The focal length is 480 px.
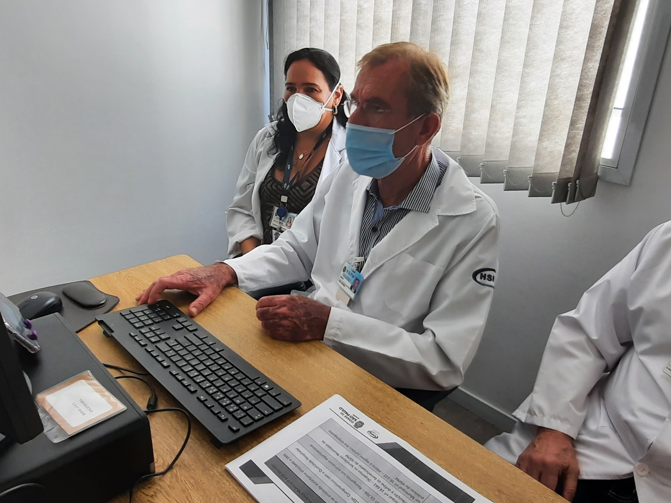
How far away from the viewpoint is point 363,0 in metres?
2.01

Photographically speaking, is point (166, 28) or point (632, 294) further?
point (166, 28)

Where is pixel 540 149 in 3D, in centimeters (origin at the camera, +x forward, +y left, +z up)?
(150, -66, 33)

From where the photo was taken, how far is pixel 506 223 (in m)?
1.80

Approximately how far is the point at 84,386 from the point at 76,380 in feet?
0.09

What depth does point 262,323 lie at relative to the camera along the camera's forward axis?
1.14m

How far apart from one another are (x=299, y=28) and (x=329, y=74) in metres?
0.52

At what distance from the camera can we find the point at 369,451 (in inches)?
30.9

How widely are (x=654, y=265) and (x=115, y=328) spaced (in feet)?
4.19

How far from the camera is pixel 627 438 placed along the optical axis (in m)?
1.08

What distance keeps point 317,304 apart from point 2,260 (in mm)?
1635

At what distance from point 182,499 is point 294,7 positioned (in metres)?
2.23

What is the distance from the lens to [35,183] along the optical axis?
6.95 ft

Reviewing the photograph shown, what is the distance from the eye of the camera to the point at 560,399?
1.16 meters

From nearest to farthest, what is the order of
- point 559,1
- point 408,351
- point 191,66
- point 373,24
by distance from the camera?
point 408,351 < point 559,1 < point 373,24 < point 191,66

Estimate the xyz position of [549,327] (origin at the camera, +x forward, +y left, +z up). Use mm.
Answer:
(1747, -808, -284)

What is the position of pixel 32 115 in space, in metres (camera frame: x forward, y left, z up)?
(2.04, 1.19, 0.54)

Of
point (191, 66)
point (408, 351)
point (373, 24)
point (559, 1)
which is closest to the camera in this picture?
point (408, 351)

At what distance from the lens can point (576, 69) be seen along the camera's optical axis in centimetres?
139

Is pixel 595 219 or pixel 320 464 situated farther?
pixel 595 219

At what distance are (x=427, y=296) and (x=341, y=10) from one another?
1.46m

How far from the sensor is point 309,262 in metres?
1.67

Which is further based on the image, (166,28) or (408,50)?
(166,28)
